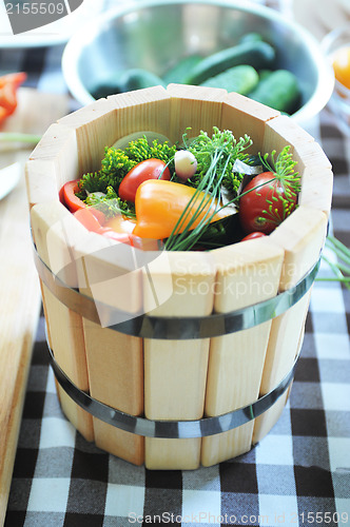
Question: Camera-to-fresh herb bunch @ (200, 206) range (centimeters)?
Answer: 64.5

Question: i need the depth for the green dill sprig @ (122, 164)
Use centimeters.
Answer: 69.1

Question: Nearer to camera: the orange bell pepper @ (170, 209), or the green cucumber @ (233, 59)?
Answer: orange bell pepper

